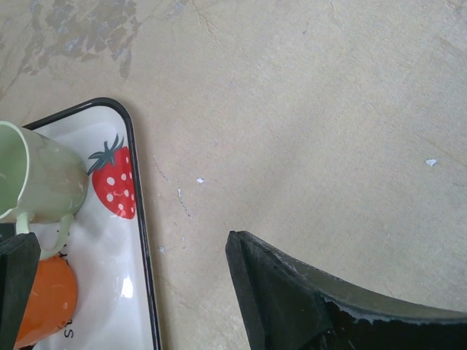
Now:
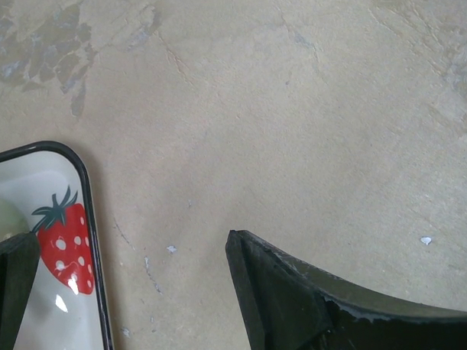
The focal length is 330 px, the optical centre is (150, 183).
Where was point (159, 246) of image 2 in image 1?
[189, 179]
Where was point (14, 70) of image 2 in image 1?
[74, 45]
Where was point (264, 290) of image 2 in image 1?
on the gripper
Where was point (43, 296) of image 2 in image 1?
[97, 220]
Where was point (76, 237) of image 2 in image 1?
[123, 174]
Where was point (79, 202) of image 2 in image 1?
[125, 145]
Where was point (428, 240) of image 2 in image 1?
[433, 162]
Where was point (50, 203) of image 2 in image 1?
[102, 149]
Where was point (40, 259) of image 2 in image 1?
[95, 193]
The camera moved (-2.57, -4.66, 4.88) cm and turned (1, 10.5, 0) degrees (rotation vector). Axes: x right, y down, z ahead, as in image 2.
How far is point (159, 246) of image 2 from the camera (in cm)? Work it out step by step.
Match in image 1: (189, 179)
Lens distortion: small
Corrected for the turn = (189, 179) rotated by (-1, -10.5, 0) degrees = (128, 185)
Shift in y = 185 - 246 = -61 px
Pixels from centre = 185 - 183 = 2 px
Depth = (focal length * move down - pixels from centre * move ahead) / shift = (330 * (-4.66) - 2 * 4.88) / (-61) = (-1537.8 - 9.76) / (-61) = -1547.56 / (-61) = 25.4 cm
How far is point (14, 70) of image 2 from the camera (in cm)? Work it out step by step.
Match in image 1: (74, 45)
Lens distortion: small
Corrected for the turn = (74, 45) rotated by (-1, -10.5, 0) degrees = (8, 43)
Shift in y = 43 - 70 = -27 px
Pixels from centre = 43 - 183 = -140 px
Depth = (focal length * move down - pixels from centre * move ahead) / shift = (330 * (-4.66) - (-140) * 4.88) / (-27) = (-1537.8 - (-683.2)) / (-27) = -854.6 / (-27) = 31.7 cm
